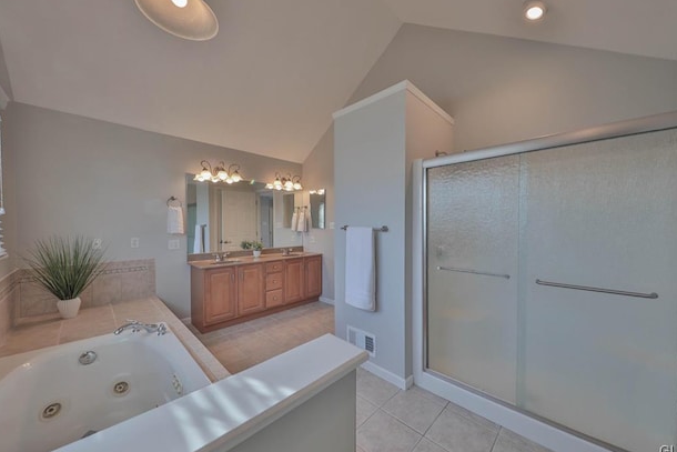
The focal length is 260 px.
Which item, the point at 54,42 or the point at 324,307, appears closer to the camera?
the point at 54,42

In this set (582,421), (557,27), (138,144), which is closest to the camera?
(582,421)

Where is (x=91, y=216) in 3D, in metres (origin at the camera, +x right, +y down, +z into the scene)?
(-2.44, -0.10, 2.62)

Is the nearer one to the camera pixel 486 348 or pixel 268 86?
pixel 486 348

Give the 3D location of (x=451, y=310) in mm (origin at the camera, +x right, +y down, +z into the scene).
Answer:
(893, 666, 2018)

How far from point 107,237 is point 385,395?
121 inches

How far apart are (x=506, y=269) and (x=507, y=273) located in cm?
3

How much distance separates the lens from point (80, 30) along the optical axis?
2.02m

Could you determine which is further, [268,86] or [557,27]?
[268,86]

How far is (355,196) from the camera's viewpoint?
244 cm

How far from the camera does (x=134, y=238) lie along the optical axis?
2.87m

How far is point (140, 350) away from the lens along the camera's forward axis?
1.79 meters

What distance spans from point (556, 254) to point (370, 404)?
163cm

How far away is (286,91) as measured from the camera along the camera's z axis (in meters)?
3.26

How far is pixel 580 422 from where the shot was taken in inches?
57.9

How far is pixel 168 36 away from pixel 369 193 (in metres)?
2.20

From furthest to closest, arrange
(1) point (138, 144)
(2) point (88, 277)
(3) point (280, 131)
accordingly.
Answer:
(3) point (280, 131) > (1) point (138, 144) > (2) point (88, 277)

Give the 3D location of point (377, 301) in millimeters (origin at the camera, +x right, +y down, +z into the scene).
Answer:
(354, 669, 2280)

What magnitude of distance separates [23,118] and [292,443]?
11.2ft

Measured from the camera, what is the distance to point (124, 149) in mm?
2800

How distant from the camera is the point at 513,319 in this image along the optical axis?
5.68ft

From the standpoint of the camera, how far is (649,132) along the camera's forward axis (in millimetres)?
1288

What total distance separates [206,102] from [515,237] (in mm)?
3264
